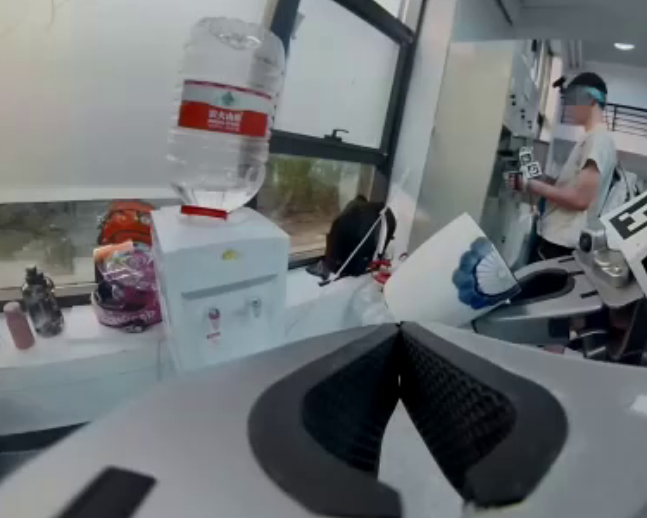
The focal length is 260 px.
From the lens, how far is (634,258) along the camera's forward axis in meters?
0.100

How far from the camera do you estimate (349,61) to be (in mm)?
1136

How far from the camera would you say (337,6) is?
93.6 cm

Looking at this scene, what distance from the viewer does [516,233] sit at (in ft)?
6.000

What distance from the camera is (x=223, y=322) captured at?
70.7cm

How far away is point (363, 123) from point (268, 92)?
100.9 cm

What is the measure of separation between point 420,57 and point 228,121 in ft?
4.783

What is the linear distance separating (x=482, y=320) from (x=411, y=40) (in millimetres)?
1816

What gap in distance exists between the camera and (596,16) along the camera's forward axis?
2.555 feet

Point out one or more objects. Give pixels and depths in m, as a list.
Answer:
- cup [445, 266]: 0.184 m

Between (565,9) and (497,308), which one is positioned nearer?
(497,308)

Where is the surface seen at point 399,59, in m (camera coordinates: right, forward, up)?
(0.423, 1.282, 1.257)

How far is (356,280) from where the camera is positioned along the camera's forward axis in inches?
57.50

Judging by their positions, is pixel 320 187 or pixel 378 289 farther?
pixel 320 187

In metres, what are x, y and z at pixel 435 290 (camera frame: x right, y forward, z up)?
(0.085, 0.193, -0.028)

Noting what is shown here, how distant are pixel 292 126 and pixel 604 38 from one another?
110.05 inches

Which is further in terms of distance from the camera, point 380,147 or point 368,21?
point 380,147

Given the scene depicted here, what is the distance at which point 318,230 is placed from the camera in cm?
164.2
